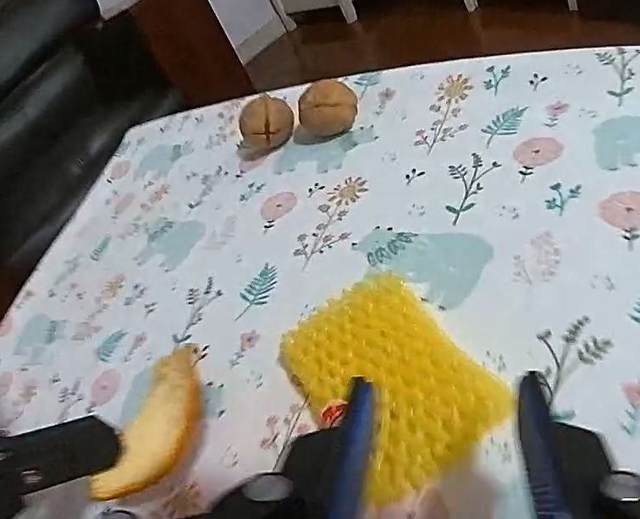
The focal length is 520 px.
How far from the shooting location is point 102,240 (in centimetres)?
37.6

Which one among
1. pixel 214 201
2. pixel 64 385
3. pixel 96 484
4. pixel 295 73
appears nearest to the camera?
pixel 96 484

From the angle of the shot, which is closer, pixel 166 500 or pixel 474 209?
pixel 166 500

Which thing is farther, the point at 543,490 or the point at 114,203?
the point at 114,203

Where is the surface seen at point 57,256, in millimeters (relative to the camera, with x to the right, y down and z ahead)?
(-221, -2, 396)

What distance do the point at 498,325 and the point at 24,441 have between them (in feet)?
0.580

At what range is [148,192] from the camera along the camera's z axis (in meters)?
0.388

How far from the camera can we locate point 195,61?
1114mm

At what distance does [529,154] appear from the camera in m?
0.226

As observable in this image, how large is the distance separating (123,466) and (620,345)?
0.598ft

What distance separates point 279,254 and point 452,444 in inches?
5.50

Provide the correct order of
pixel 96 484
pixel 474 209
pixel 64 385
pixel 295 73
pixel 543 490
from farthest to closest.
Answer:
pixel 295 73, pixel 64 385, pixel 474 209, pixel 96 484, pixel 543 490

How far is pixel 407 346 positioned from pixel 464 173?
101 millimetres

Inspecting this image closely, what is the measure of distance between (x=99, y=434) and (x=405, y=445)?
0.111m

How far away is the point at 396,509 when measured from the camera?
15.1 centimetres

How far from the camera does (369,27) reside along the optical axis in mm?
1765

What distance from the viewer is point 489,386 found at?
154 millimetres

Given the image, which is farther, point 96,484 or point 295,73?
point 295,73

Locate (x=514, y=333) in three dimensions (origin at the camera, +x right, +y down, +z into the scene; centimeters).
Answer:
(6.7, 2.6, 17.2)

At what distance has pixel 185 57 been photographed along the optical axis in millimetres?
1094

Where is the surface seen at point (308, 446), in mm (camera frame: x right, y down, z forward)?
(-3, 36, 96)

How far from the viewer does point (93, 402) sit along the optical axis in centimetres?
25.8

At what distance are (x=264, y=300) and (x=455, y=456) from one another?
4.86 inches
